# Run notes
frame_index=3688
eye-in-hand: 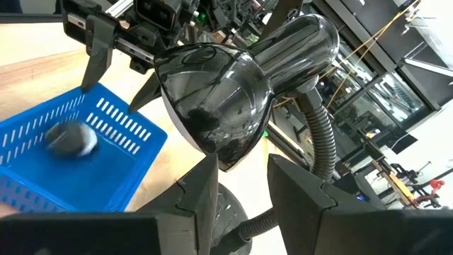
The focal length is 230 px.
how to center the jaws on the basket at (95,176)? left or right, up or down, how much 6.2 inches left, 3.5 inches down.
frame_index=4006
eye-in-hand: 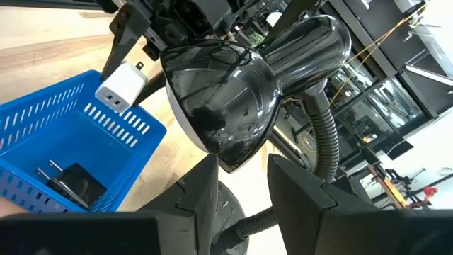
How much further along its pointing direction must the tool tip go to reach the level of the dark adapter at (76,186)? 3.5 inches.
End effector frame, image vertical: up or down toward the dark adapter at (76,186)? Down.
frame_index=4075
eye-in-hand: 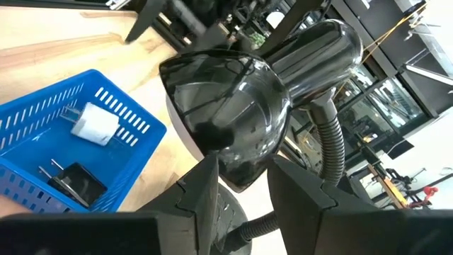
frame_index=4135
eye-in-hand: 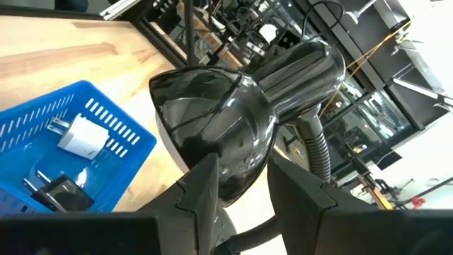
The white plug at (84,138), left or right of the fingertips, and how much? 6.7 inches left.
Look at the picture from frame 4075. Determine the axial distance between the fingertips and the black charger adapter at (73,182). 3.5 inches.
